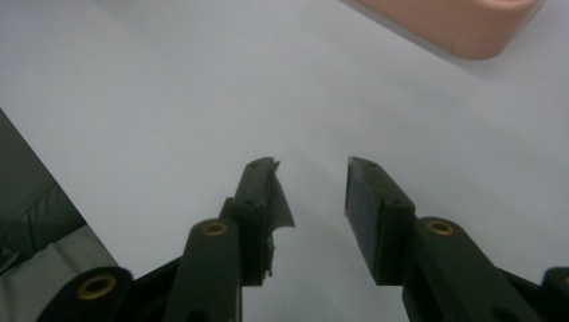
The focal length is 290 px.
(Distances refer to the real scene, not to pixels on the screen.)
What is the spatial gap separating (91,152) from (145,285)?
147 mm

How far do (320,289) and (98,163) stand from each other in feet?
0.473

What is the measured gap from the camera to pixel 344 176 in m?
0.156

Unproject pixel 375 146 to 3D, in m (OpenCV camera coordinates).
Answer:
(0.050, -0.008, 0.162)

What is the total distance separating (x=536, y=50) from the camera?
6.97 inches

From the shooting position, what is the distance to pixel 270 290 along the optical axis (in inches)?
5.44

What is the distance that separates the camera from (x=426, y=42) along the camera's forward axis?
0.186 m

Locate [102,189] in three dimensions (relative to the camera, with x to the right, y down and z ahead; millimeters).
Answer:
(-103, 17, 165)

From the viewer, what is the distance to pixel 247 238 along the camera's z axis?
7.4cm

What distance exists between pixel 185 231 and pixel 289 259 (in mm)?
56

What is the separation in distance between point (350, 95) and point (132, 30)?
0.539 feet

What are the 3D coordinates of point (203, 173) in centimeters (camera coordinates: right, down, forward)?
(-4.5, 0.7, 16.4)

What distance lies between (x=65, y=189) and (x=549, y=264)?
252mm

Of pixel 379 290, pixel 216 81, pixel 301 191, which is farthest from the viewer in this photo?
pixel 216 81

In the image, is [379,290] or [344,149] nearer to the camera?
[379,290]

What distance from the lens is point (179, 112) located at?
0.592 feet

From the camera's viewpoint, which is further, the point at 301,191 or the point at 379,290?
the point at 301,191

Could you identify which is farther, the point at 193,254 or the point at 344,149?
the point at 344,149

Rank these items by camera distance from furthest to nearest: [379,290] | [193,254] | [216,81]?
[216,81] → [379,290] → [193,254]

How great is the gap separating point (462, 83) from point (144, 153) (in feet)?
0.633

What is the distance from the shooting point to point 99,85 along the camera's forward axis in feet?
0.635

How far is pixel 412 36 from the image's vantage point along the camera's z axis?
18.8 cm

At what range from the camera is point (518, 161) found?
152mm
